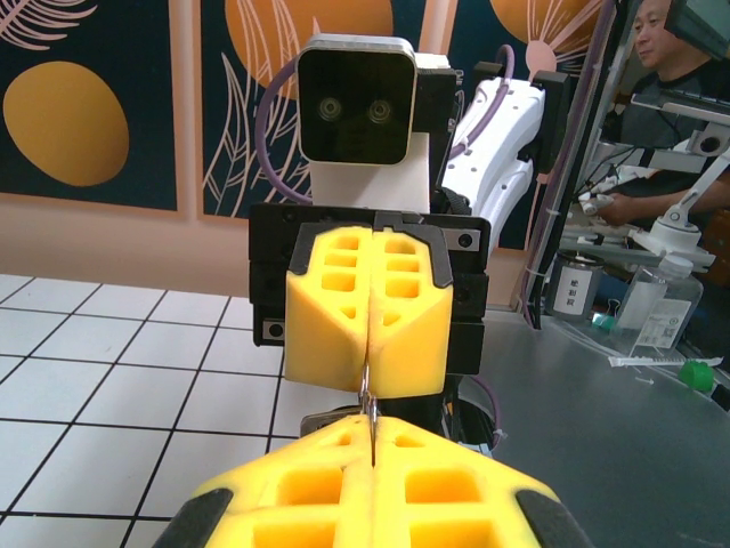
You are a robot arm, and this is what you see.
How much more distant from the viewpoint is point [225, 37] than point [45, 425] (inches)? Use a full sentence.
The depth offset of point [225, 37] relative to point [45, 425] is 7.1 inches.
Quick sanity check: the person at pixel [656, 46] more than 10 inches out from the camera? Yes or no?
yes
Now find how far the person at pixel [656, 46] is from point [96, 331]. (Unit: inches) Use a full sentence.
The person at pixel [656, 46] lies at a distance from point [96, 331] of about 33.1 inches.
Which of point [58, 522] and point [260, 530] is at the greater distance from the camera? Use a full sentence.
Ranking point [58, 522] and point [260, 530] by depth, the farther comes out as point [58, 522].
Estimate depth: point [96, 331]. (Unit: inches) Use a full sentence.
From the lens, point [96, 331] is about 23.5 inches away.
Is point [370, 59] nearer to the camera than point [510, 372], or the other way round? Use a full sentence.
Of point [510, 372] and point [370, 59], the camera is closer to point [370, 59].
